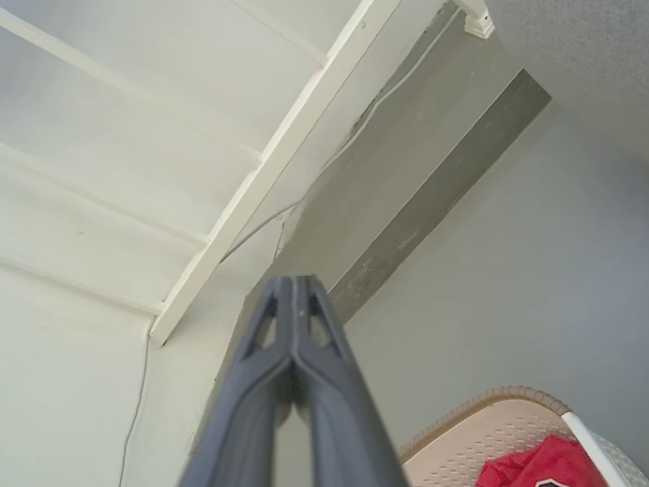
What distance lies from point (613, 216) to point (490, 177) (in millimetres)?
194

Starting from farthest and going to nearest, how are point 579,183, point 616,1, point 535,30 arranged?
1. point 579,183
2. point 535,30
3. point 616,1

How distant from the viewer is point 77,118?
874 mm

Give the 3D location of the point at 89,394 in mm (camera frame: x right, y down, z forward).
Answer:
(-456, 295, 845)

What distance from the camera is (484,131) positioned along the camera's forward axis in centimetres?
66.8

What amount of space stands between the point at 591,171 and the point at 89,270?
84.1cm

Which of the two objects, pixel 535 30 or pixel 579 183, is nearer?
pixel 535 30

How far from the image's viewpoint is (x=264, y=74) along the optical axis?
3.027ft

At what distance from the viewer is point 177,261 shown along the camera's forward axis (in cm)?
97.9

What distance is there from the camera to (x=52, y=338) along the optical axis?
81.8cm

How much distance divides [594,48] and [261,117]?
76.0 cm

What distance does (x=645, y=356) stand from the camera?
17.53 inches

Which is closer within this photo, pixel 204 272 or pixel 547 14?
pixel 547 14

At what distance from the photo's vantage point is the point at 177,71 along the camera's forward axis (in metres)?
0.879

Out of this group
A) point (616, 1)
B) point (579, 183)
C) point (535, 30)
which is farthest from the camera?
point (579, 183)

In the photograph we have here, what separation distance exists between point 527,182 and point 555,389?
274 millimetres

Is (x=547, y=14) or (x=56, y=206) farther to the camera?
(x=56, y=206)

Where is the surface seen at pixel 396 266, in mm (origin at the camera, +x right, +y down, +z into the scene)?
(117, 37, 771)

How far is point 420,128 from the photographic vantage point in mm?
760

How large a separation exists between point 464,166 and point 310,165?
0.390m

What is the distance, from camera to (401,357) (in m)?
0.686

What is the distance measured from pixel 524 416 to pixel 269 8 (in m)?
0.788

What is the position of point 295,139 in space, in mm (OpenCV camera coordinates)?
(-47, -170, 751)
